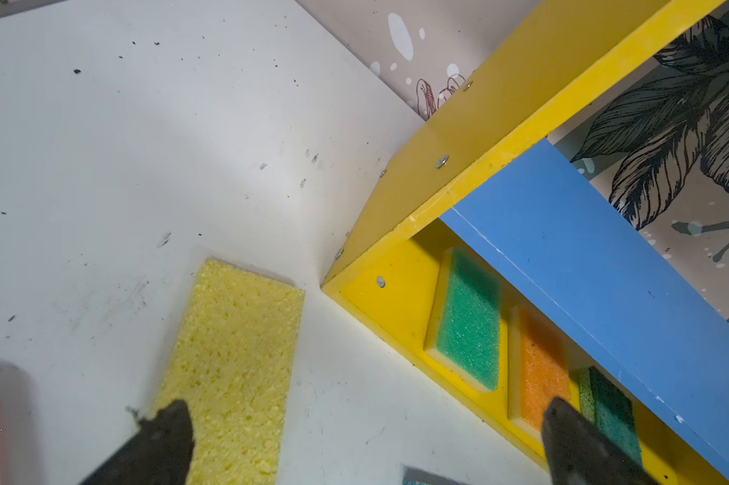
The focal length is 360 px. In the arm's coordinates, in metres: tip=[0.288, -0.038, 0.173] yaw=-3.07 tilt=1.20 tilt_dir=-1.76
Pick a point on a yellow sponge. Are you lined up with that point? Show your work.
Yellow sponge: pixel (232, 373)
Going straight down, the gripper lands at: (205, 463)
Gap right in the picture ≈ 0.005 m
Gap up in the picture ≈ 0.044 m
Picture right, in the arm's axes = (cos(yaw), sin(yaw)) = (cos(-3.07), sin(-3.07)) = (-0.997, -0.072)
Picture up, in the arm's axes = (-sin(yaw), cos(yaw)) = (0.072, -0.997)
Move = gap right × picture right + gap up × picture up = 0.005 × (-0.997, -0.072) + 0.044 × (0.072, -0.997) = (-0.002, -0.044) m
Goal = tip + move = (0.288, -0.038) + (-0.002, -0.044) = (0.286, -0.082) m
Distance to move = √((-0.002)² + (-0.044)²) = 0.044 m
Lined up (within 0.02 m)? 0.044 ≥ 0.02, so no
